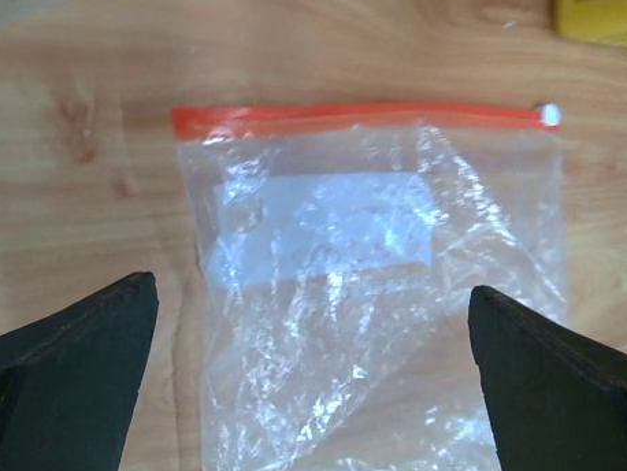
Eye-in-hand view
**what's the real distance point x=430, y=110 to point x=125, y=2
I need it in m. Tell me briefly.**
Straight-line distance, point x=430, y=110 to point x=125, y=2: 0.169 metres.

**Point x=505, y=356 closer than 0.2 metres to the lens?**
yes

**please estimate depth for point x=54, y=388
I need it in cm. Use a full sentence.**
The camera sees point x=54, y=388 at a depth of 9.3 centimetres.

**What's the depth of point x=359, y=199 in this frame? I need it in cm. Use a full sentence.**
The depth of point x=359, y=199 is 28.8 centimetres.

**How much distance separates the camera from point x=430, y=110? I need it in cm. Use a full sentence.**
Measured from the camera, point x=430, y=110 is 30.2 centimetres away.

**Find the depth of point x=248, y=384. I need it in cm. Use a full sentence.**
Point x=248, y=384 is at a depth of 26.4 centimetres.

